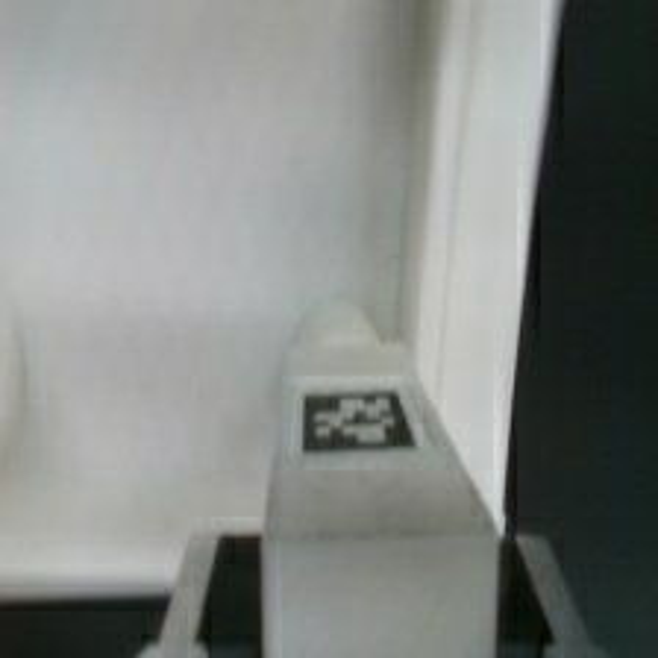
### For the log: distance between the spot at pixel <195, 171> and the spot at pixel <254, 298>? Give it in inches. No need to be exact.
Straight line: 1 inch.

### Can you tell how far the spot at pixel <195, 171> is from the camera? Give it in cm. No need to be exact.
Its depth is about 14 centimetres.

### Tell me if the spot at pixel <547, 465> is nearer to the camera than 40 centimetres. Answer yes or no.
Yes

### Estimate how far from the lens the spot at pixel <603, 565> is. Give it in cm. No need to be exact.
Estimated at 17 centimetres.

